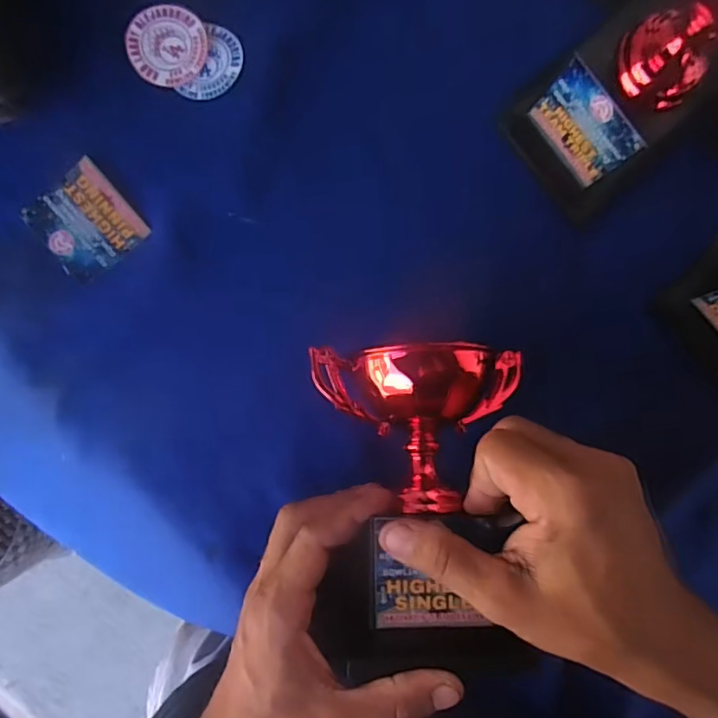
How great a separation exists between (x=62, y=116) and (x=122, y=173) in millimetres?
43

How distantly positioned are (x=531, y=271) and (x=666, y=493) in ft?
0.547

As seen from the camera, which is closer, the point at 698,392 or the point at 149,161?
the point at 149,161

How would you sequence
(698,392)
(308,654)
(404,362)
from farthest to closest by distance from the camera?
(698,392), (404,362), (308,654)

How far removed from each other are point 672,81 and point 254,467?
0.294 metres

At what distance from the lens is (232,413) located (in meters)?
0.313

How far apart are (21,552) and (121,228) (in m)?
0.521

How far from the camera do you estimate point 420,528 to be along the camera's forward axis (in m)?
0.241

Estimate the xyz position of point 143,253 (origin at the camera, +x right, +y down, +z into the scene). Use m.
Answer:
(-0.125, -0.059, 0.315)

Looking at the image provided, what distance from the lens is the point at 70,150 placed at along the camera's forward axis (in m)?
0.314

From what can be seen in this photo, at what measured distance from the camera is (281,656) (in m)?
0.225

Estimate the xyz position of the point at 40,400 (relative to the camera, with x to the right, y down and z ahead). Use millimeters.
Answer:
(-182, 24, 299)

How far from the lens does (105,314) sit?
306 millimetres

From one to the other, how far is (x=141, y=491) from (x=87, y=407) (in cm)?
5.7

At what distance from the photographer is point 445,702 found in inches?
8.70

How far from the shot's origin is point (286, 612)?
23.0cm

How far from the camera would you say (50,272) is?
0.997 feet

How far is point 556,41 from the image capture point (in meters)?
0.341

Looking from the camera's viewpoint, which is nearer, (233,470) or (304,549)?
(304,549)

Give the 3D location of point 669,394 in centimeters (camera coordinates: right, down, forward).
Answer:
(19.7, 2.5, 35.6)

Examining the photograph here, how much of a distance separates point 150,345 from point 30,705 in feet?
4.194

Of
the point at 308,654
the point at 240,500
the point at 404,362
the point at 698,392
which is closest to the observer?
the point at 308,654

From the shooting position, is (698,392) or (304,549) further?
(698,392)
